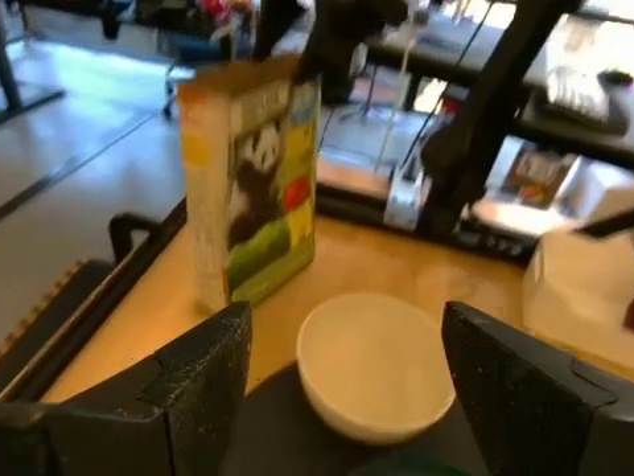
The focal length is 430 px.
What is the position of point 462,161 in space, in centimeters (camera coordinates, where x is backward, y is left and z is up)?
(-57.8, -19.5, 10.2)

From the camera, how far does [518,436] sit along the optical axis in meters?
0.075

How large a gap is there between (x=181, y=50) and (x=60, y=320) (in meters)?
1.964

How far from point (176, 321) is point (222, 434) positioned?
0.429 metres

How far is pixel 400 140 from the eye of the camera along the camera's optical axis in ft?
9.320

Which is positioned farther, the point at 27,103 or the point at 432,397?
the point at 27,103

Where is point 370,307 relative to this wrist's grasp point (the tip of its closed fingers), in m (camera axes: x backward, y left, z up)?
(-0.356, -0.050, -0.055)

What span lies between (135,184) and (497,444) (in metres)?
2.372

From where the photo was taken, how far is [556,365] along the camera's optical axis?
72 millimetres

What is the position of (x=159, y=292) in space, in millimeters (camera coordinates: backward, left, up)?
(-512, 192, -67)

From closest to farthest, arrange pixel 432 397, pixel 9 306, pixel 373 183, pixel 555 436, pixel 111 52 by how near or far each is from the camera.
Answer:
pixel 555 436, pixel 432 397, pixel 373 183, pixel 9 306, pixel 111 52

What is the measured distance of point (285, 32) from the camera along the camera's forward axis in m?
0.423

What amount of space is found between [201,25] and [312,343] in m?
1.762

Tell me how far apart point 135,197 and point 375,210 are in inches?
69.41

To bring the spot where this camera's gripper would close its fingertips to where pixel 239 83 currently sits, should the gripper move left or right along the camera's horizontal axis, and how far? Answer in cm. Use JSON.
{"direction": "left", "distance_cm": 7.3}

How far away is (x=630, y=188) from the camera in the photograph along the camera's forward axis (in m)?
2.152

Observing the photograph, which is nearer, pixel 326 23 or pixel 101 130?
pixel 326 23

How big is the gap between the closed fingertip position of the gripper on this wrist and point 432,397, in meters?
0.332

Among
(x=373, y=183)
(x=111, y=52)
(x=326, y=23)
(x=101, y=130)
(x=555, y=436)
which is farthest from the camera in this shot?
(x=111, y=52)

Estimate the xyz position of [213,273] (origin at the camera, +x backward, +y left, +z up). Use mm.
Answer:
(-445, 109, -37)

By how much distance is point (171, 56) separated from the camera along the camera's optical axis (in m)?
2.816

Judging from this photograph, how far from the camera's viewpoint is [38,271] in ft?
5.385

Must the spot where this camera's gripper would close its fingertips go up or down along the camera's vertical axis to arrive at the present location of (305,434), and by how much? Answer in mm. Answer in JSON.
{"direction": "down", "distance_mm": 164}

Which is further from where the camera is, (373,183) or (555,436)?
(373,183)

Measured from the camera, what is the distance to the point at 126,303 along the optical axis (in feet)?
1.616

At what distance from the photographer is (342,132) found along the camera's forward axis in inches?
114.34

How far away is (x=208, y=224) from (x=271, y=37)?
192 mm
